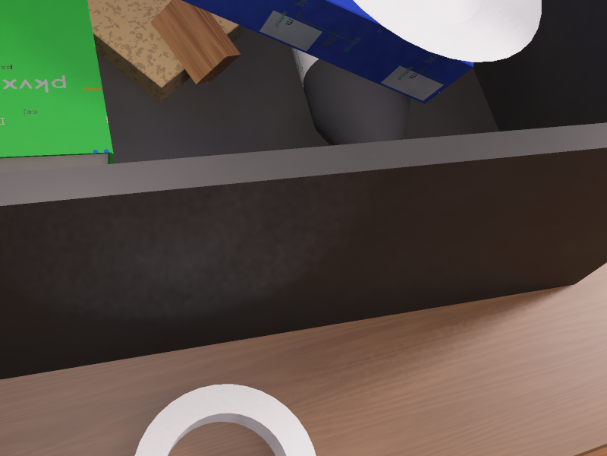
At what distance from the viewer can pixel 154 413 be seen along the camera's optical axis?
46.4cm

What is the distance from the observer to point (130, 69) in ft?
1.832

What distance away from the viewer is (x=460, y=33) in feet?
1.452

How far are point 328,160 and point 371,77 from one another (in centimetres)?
22.4

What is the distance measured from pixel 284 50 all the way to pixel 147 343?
0.938 ft

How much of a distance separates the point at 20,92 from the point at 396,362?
0.301 m

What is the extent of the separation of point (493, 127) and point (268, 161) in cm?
38.1

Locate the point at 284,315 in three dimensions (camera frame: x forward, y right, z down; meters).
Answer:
(0.473, -0.012, 0.056)

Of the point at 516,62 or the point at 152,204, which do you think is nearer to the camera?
the point at 152,204

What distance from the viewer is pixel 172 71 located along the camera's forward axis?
1.827 feet

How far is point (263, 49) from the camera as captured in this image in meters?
0.614

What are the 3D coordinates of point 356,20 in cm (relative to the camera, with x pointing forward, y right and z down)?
(46.1, 3.3, -13.0)

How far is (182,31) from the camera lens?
54.8cm

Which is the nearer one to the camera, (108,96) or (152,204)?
(152,204)

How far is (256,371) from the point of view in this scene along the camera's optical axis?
49.1cm

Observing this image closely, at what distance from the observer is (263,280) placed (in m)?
0.406

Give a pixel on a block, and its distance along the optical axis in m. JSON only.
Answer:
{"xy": [196, 40], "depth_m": 0.546}

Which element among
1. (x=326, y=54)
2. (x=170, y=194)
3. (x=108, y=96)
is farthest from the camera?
(x=108, y=96)
